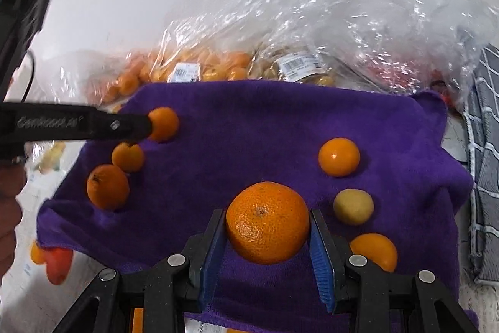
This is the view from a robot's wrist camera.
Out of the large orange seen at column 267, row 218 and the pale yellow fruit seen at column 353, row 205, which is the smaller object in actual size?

The pale yellow fruit

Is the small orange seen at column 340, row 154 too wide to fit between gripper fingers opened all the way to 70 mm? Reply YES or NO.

NO

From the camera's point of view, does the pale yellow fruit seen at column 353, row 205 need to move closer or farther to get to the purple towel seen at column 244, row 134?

Farther

